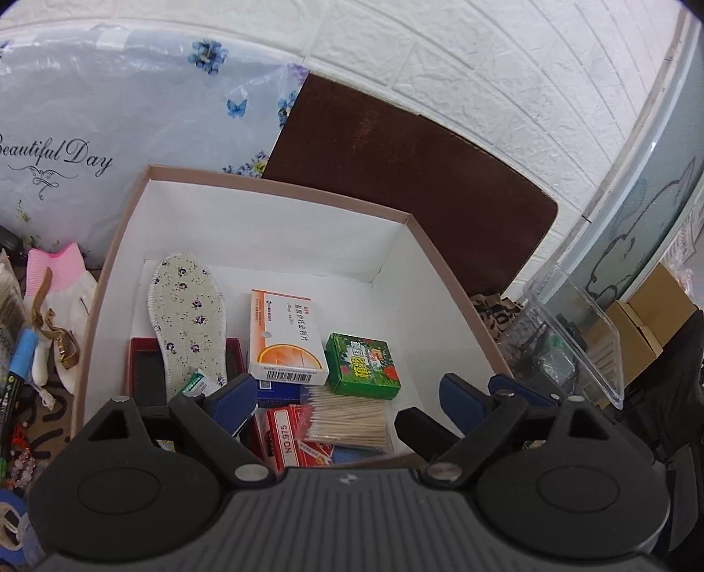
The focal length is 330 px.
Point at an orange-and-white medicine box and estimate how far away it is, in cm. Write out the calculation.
Pixel: (286, 339)
Opposite edges: (250, 336), (321, 339)
Apparent span = √((321 − 250)² + (339 − 336)²) = 71 px
Actual span ≈ 6.4 cm
Depth = focal length × actual span / apparent span = 330 × 6.4 / 71 = 29.7 cm
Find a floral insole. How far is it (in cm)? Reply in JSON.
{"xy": [189, 317], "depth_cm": 26.7}
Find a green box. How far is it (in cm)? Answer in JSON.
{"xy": [363, 365], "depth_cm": 28.8}
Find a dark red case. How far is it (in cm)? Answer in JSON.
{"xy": [145, 379], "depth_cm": 22.3}
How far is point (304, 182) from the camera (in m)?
0.319
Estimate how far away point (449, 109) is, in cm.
34.0
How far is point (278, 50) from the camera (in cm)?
23.8
